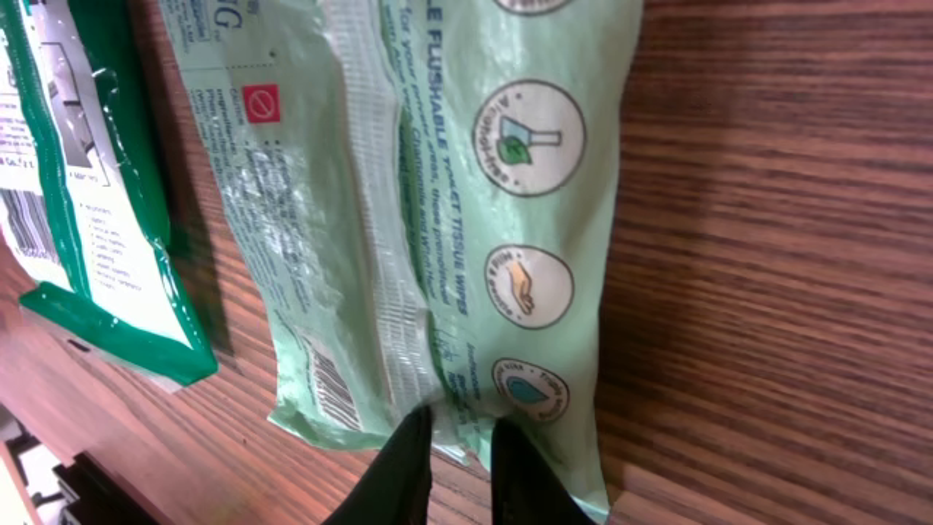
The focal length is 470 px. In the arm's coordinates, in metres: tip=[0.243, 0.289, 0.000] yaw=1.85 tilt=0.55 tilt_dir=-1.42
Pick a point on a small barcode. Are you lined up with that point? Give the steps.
Small barcode: pixel (336, 398)
Where the gripper would land: (468, 426)
Error right in the image ≈ -0.038 m
Error up in the image ≈ -0.008 m, after correcting for the viewing angle (in raw pixels, the point is above the landing spot)
Image right, in the arm's axes = (cos(yaw), sin(yaw)) = (cos(1.85), sin(1.85)) = (-0.276, 0.961)
Image up, in the arm's axes = (-sin(yaw), cos(yaw)) = (-0.961, -0.276)
Move = error right * image right + error up * image up = -0.038 * (-0.276, 0.961) + (-0.008) * (-0.961, -0.276) = (0.018, -0.034) m
Goal = tip + move = (0.243, 0.289) + (0.018, -0.034) = (0.261, 0.255) m
Distance to move = sqrt(0.018^2 + (-0.034)^2) = 0.038 m
Lined up (within 0.02 m)? 0.038 >= 0.02, so no
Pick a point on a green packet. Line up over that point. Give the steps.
Green packet: pixel (82, 203)
Where the gripper would land: (468, 426)
Error right in the image ≈ -0.165 m
Error up in the image ≈ 0.026 m
Image right, in the arm's axes = (cos(yaw), sin(yaw)) = (cos(1.85), sin(1.85)) = (-0.276, 0.961)
Image up, in the arm's axes = (-sin(yaw), cos(yaw)) = (-0.961, -0.276)
Move = error right * image right + error up * image up = -0.165 * (-0.276, 0.961) + 0.026 * (-0.961, -0.276) = (0.021, -0.166) m
Goal = tip + move = (0.243, 0.289) + (0.021, -0.166) = (0.264, 0.123) m
Distance to move = sqrt(0.021^2 + (-0.166)^2) = 0.167 m
Lined up before the move (within 0.02 m)? 0.167 >= 0.02, so no
